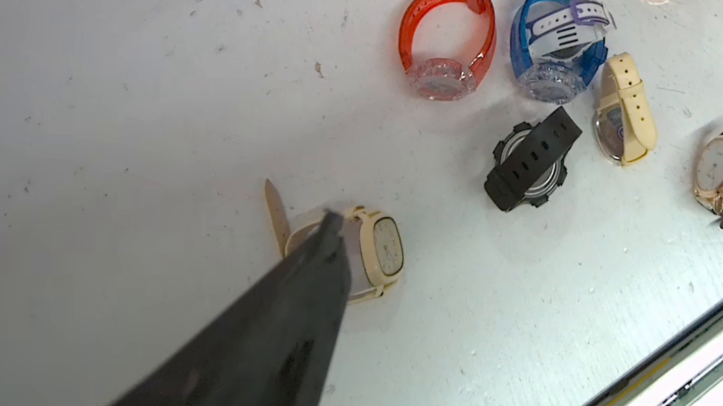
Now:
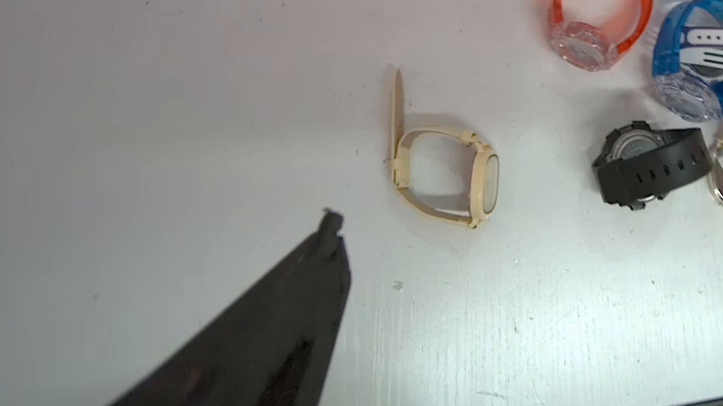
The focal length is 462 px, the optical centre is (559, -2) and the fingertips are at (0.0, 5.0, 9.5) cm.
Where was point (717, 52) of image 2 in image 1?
[568, 32]
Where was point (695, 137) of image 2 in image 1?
[556, 115]
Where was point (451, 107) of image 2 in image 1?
[335, 192]
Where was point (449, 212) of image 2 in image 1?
[359, 293]
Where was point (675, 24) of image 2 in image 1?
[518, 24]
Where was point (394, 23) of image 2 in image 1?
[251, 139]
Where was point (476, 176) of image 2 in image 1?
[366, 246]
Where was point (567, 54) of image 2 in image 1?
[431, 94]
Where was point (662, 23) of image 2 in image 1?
[511, 28]
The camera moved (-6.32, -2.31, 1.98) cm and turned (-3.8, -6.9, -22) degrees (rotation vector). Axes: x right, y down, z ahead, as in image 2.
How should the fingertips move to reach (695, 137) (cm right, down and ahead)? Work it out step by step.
Same point in image 1: (556, 115)
Lens distortion: small
Corrected for the turn = (556, 115) rotated by (3.8, 6.9, 22) degrees = (573, 85)
Shift in x = 573 - 695 = -122 px
Pixels from centre = 573 - 559 = 14 px
Depth = (focal length * move right - pixels from centre * move ahead) / shift = (462 * (-6.32) - 14 * 1.98) / (-122) = (-2919.84 - 27.72) / (-122) = -2947.56 / (-122) = 24.2 cm
Right of the camera: about 7.2 cm
Down from the camera: about 6.8 cm
From the fingertips = (right, down, depth) - fingertips = (7.2, 6.8, 24.2) - (0.0, 5.0, 9.5) = (7.2, 1.8, 14.7) cm
Between the fingers? no
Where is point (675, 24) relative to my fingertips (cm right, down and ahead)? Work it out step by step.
Same point in image 1: (518, 24)
Lens distortion: small
Corrected for the turn = (518, 24) rotated by (3.8, 6.9, 22) degrees = (572, -13)
Shift in x = 572 - 675 = -103 px
Pixels from centre = 572 - 559 = 13 px
Depth = (focal length * move right - pixels from centre * move ahead) / shift = (462 * (-6.32) - 13 * 1.98) / (-103) = (-2919.84 - 25.74) / (-103) = -2945.58 / (-103) = 28.6 cm
Right of the camera = (x - centre x) * depth / focal length = (675 - 559) * 28.6 / 462 = 7.2 cm
Down from the camera = (y - centre y) * depth / focal length = (24 - (-2)) * 28.6 / 462 = 1.6 cm
From the fingertips = (right, down, depth) - fingertips = (7.2, 1.6, 28.6) - (0.0, 5.0, 9.5) = (7.2, -3.4, 19.1) cm
Between the fingers? no
